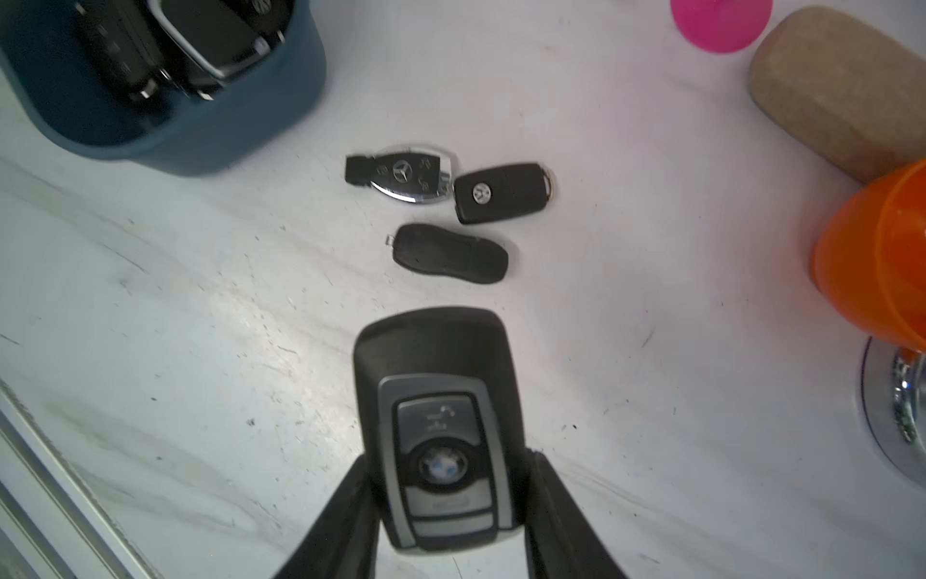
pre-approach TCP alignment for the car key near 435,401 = left: 0.004 m / up: 0.035 m
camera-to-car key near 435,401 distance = 0.072 m
